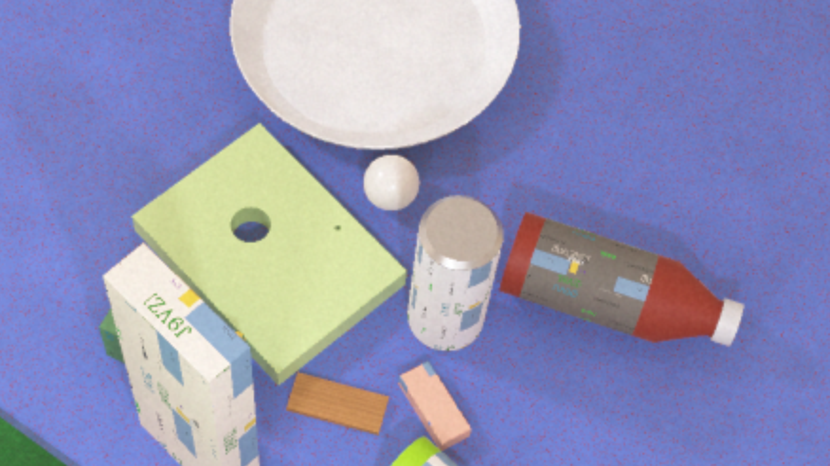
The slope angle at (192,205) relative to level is 0°.
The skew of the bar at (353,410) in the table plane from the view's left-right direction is 14°.
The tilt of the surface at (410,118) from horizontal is 0°.
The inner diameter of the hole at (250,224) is 0.029 m.
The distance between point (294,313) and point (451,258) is 0.150 m.
